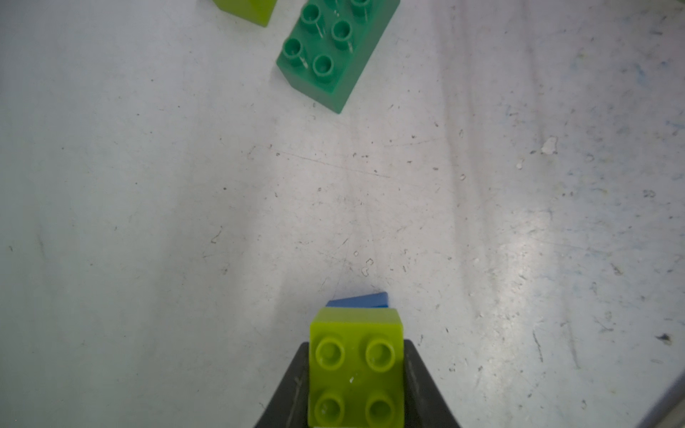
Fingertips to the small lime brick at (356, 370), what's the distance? 23 mm from the fingertips.
